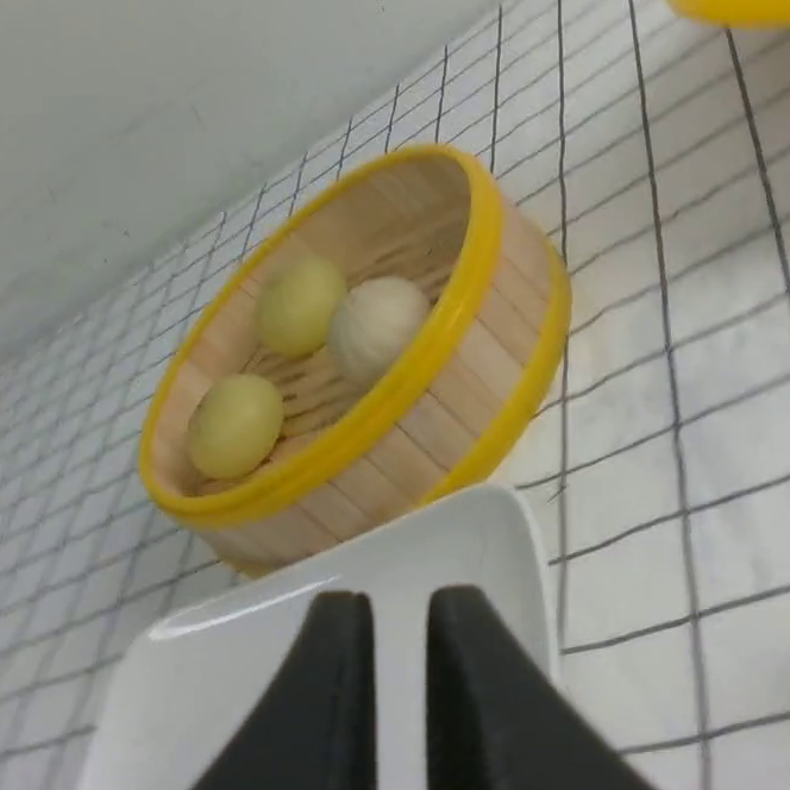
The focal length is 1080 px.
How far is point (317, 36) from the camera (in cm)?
78.2
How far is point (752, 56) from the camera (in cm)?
50.2
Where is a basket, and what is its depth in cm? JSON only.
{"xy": [383, 446], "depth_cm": 42.1}
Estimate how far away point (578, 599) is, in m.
0.370
